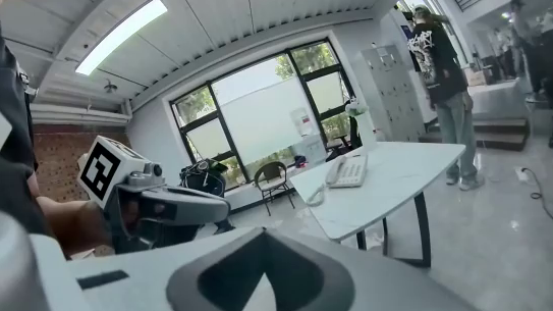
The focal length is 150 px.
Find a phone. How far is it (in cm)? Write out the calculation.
Position in the image: (348, 170)
Endpoints: (328, 171), (365, 171)
Size in the image = 365 - 328 = 37 px
Actual size ≈ 16.2 cm
Distance = focal length · actual size / size in the image = 150 · 16.2 / 37 = 65.7 cm
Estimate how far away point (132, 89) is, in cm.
215.4
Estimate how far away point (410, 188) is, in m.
0.38
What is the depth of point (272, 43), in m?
2.45
